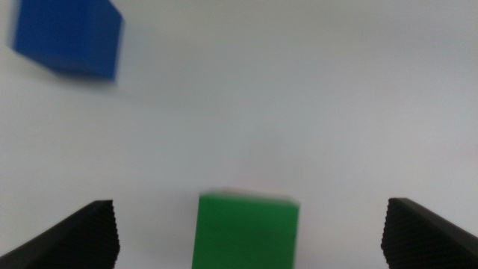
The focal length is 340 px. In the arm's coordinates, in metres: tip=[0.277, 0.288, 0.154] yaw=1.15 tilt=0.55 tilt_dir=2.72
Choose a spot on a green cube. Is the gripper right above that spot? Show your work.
Green cube: pixel (246, 228)
Going straight down, the gripper lands at: (250, 221)
Gap right in the picture ≈ -0.002 m
Gap up in the picture ≈ -0.003 m
Picture right, in the arm's axes = (cos(yaw), sin(yaw)) = (cos(1.15), sin(1.15)) = (0.408, 0.913)
Picture up, in the arm's axes = (-sin(yaw), cos(yaw)) = (-0.913, 0.408)
Move = gap right × picture right + gap up × picture up = -0.002 × (0.408, 0.913) + (-0.003) × (-0.913, 0.408) = (0.002, -0.003) m
New position = tip + move = (0.277, 0.288) + (0.002, -0.003) = (0.279, 0.285) m
Length of the move = √(0.002² + (-0.003)²) = 0.004 m
Lined up (within 0.02 m)? 0.004 < 0.02, so yes
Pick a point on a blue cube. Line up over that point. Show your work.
Blue cube: pixel (69, 29)
Going straight down, the gripper lands at: (250, 221)
Gap right in the picture ≈ -0.108 m
Gap up in the picture ≈ 0.111 m
Picture right, in the arm's axes = (cos(yaw), sin(yaw)) = (cos(1.15), sin(1.15)) = (0.408, 0.913)
Picture up, in the arm's axes = (-sin(yaw), cos(yaw)) = (-0.913, 0.408)
Move = gap right × picture right + gap up × picture up = -0.108 × (0.408, 0.913) + 0.111 × (-0.913, 0.408) = (-0.145, -0.053) m
New position = tip + move = (0.277, 0.288) + (-0.145, -0.053) = (0.132, 0.235) m
Length of the move = √((-0.145)² + (-0.053)²) = 0.154 m
Already lined up (within 0.02 m)? 0.154 ≥ 0.02, so no
